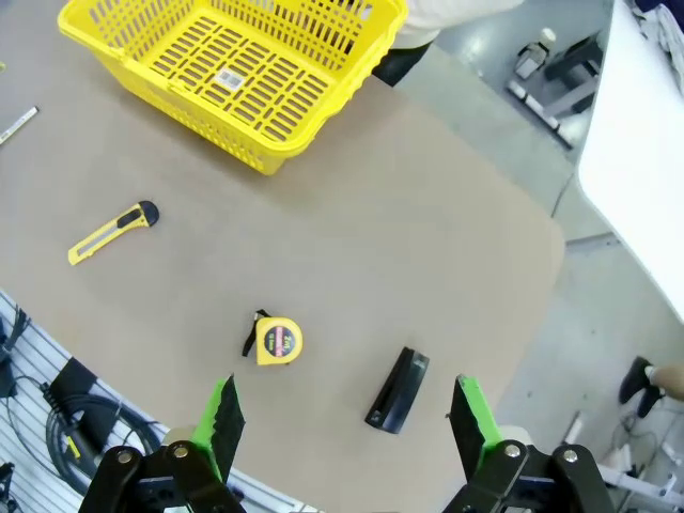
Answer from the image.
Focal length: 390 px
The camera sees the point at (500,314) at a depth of 57 cm.
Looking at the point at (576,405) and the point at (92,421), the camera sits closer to the point at (92,421).
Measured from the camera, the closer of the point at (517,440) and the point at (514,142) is the point at (517,440).
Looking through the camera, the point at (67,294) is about 43 cm away.
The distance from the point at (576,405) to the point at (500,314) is 156 cm.
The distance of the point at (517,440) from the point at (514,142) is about 193 cm.
